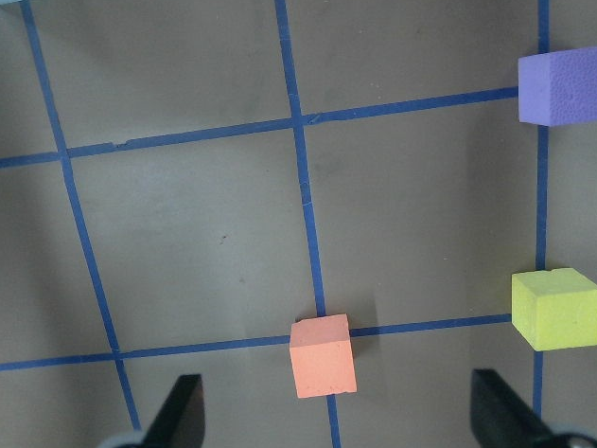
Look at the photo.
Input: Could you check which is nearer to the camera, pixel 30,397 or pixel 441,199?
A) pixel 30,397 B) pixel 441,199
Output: B) pixel 441,199
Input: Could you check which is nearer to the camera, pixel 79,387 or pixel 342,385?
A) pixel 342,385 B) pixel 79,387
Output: A) pixel 342,385
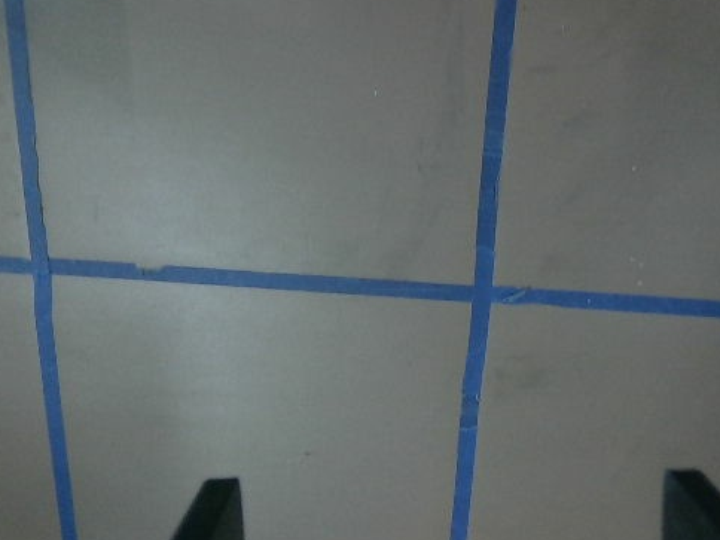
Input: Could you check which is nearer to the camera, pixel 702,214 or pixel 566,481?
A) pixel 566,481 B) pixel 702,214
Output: B) pixel 702,214
